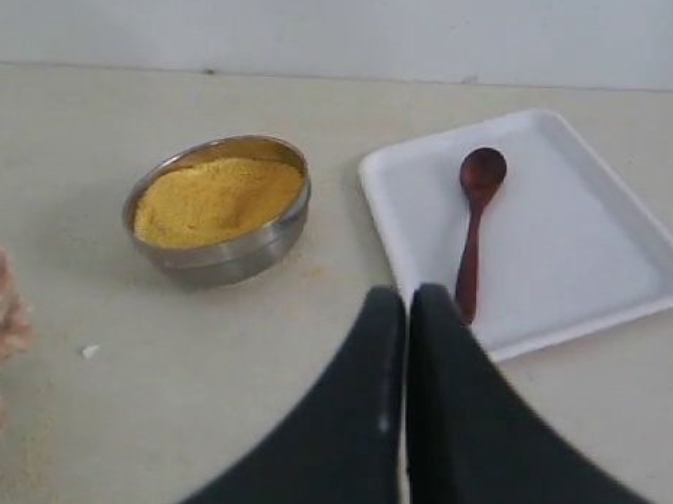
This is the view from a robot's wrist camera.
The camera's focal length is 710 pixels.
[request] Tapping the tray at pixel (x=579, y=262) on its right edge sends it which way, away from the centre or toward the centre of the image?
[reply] toward the centre
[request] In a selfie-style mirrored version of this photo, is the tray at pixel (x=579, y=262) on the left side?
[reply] yes
